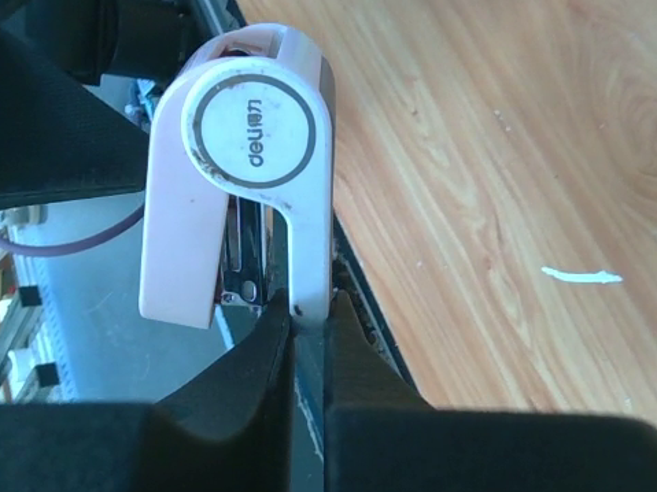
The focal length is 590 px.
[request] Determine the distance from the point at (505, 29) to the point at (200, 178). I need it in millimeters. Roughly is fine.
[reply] ~201 mm
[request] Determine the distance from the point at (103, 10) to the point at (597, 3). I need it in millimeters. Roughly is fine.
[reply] ~318 mm
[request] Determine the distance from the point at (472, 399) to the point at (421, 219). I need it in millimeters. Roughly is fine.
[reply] ~93 mm
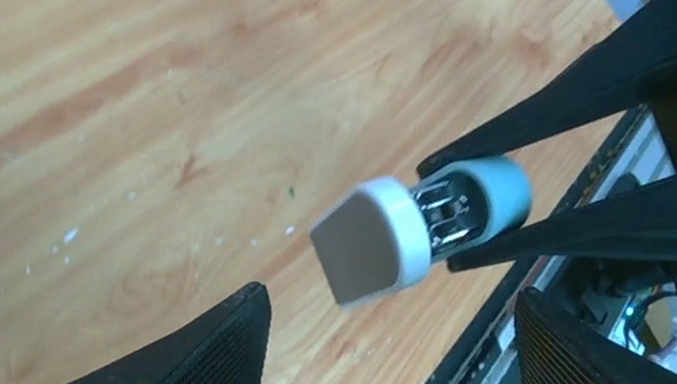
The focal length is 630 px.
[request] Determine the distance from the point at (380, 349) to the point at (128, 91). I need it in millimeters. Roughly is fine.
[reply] ~221 mm
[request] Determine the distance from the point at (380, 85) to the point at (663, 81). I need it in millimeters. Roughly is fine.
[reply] ~327 mm
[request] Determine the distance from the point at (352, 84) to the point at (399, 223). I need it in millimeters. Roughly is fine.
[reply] ~334 mm
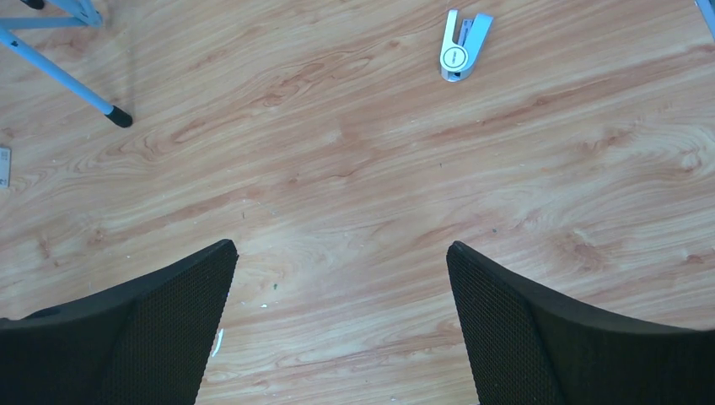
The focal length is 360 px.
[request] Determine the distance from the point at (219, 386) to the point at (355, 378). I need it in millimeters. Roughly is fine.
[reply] ~158 mm
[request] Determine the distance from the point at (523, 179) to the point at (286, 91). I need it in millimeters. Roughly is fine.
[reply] ~270 mm
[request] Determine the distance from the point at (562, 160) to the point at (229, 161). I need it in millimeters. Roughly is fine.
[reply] ~352 mm
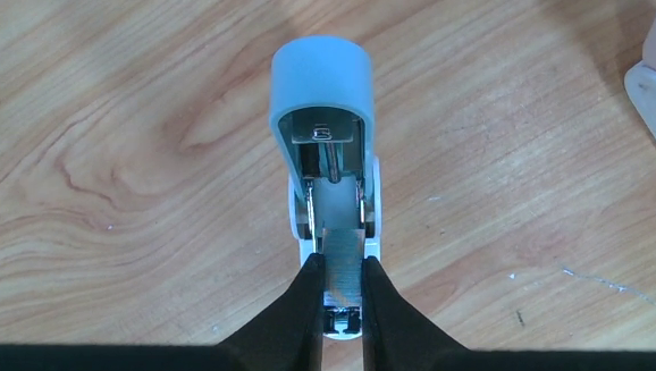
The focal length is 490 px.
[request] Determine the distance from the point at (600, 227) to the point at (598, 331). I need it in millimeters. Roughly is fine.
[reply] ~40 mm
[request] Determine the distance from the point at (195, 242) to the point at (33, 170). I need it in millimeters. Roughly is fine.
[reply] ~62 mm
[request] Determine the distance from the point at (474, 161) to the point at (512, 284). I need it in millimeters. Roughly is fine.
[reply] ~47 mm
